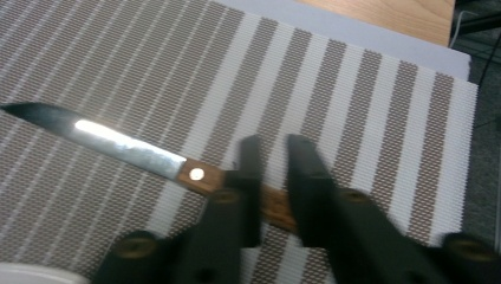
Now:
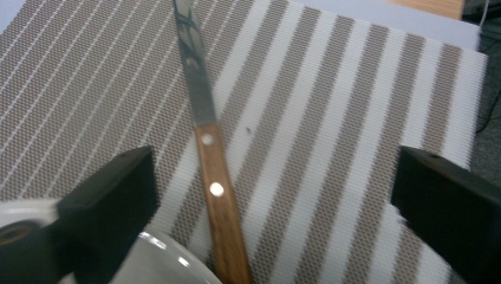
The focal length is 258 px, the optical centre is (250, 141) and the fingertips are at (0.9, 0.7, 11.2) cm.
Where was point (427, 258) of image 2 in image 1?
out of view
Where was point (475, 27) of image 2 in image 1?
[467, 57]
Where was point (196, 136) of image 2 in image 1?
[179, 181]
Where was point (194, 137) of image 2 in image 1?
[176, 183]
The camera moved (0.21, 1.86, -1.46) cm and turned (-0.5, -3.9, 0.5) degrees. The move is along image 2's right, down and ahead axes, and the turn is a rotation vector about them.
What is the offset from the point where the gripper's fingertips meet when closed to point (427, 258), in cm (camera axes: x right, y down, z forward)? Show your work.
Match in image 1: out of view, so can't triangulate
Estimated depth ≈ 13.3 cm
Right of the camera = (x − centre x) × depth ÷ focal length = (427 − 250) × 13.3 ÷ 258 = 9.1 cm
Down from the camera = (y − centre y) × depth ÷ focal length = (258 − 141) × 13.3 ÷ 258 = 6.0 cm
From the fingertips = (right, down, depth) − fingertips = (9.1, 6.0, 13.3) − (0.9, 0.7, 11.2) = (8.2, 5.3, 2.1) cm
Between the fingers? no
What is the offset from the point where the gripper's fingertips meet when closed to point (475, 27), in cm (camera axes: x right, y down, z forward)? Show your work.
Match in image 1: (467, 57)
Lens distortion: small
Without the rotation = (467, 57) rotated by (0.5, 3.9, -0.5) degrees = (499, 47)
Parallax in x = 499 − 475 = 24 px
Pixels from centre = 499 − 250 = 249 px
Depth = (focal length × move right − pixels from centre × move ahead) ÷ parallax = (258 × 0.21 − 249 × (-1.46)) ÷ 24 = (54.18 − (-363.54)) ÷ 24 = 417.72 ÷ 24 = 17.4 cm
Right of the camera ≈ 15.4 cm
Down from the camera ≈ -7.7 cm
From the fingertips = (right, down, depth) − fingertips = (15.4, -7.7, 17.4) − (0.9, 0.7, 11.2) = (14.5, -8.4, 6.2) cm
Between the fingers? no
